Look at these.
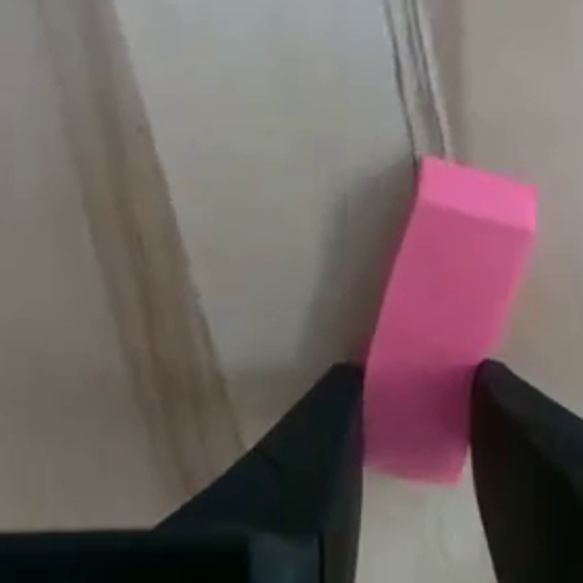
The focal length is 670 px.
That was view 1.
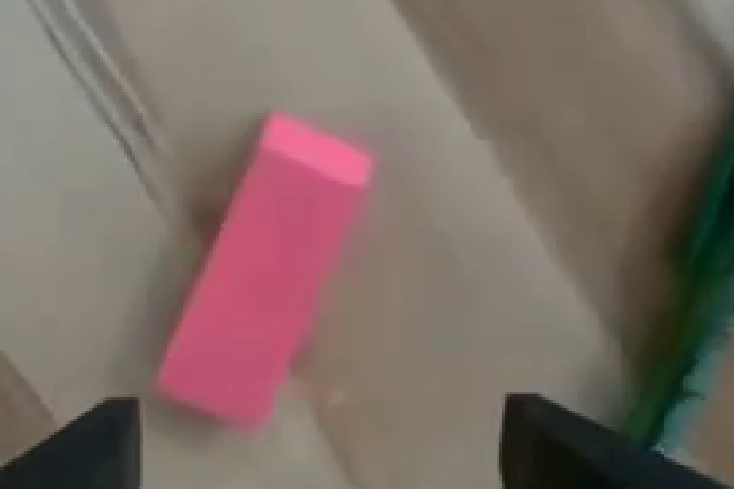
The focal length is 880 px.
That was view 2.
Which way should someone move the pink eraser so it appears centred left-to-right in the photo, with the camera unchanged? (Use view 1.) left
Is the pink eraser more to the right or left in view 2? left
